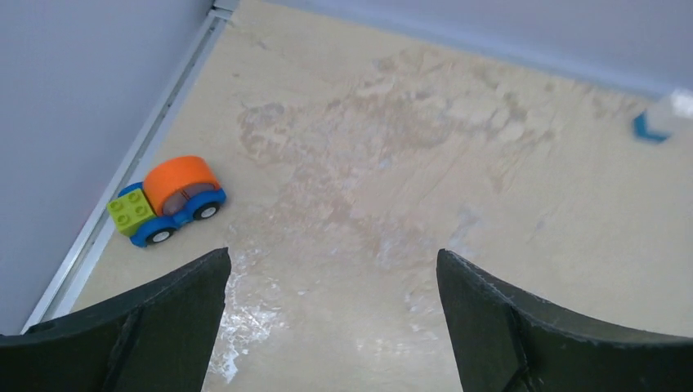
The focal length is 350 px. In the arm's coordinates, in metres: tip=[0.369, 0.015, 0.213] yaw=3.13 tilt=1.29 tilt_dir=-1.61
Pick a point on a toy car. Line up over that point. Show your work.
Toy car: at (179, 196)
Where the gripper would land: (324, 317)
Gap right in the image ≈ -0.137 m
Gap up in the image ≈ 0.099 m
Image right, in the arm's axes = (cos(yaw), sin(yaw)) = (cos(3.13), sin(3.13)) = (-1.000, 0.012)
Image up, in the arm's axes = (-sin(yaw), cos(yaw)) = (-0.012, -1.000)
Move = gap right * image right + gap up * image up = -0.137 * (-1.000, 0.012) + 0.099 * (-0.012, -1.000) = (0.136, -0.101) m
Target = tip + move = (0.369, 0.015) + (0.136, -0.101) = (0.505, -0.086) m
Length of the move = sqrt(0.136^2 + (-0.101)^2) = 0.169 m
Lined up before the move (within 0.02 m)? 0.169 >= 0.02, so no
